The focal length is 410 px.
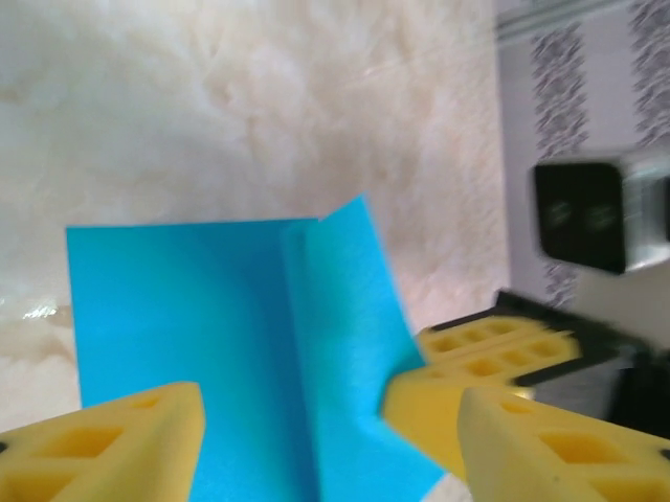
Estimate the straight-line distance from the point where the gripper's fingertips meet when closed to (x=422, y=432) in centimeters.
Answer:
3.1

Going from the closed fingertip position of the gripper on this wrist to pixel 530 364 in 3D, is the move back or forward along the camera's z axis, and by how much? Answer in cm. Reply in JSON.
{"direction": "forward", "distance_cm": 1.8}

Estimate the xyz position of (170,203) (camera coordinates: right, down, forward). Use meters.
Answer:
(-0.064, -0.021, 0.165)

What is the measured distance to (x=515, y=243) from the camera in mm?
695

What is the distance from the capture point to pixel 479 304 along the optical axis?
19.42 inches

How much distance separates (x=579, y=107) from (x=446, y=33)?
330 mm

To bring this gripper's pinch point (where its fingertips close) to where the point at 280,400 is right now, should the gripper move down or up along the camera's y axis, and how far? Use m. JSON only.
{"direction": "down", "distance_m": 0.039}

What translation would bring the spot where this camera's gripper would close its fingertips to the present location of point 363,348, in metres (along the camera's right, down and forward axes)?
(0.009, -0.008, 0.020)

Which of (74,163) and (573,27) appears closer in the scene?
(74,163)

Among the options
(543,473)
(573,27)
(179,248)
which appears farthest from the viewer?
(573,27)

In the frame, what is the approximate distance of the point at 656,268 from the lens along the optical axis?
123 mm

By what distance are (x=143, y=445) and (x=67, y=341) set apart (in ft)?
0.281

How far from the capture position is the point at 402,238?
1.095ft

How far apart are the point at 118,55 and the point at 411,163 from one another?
252mm

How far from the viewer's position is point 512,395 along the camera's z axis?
0.084 metres

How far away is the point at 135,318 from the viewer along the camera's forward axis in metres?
0.152

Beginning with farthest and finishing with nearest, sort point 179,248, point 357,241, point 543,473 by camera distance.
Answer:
point 179,248, point 357,241, point 543,473

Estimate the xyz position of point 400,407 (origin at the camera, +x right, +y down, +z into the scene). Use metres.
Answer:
(0.020, 0.042, 0.112)

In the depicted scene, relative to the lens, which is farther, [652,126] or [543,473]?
[652,126]

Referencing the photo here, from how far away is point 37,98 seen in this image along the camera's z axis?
5.08 inches

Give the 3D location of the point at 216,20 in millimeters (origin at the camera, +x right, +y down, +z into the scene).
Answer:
(-52, -108, 189)

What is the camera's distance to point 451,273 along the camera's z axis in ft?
1.382

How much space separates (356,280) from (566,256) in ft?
0.250

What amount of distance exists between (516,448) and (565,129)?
721mm

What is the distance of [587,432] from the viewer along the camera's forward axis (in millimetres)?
70

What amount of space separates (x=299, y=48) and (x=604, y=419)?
0.227 m

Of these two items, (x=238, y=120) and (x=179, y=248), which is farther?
(x=238, y=120)
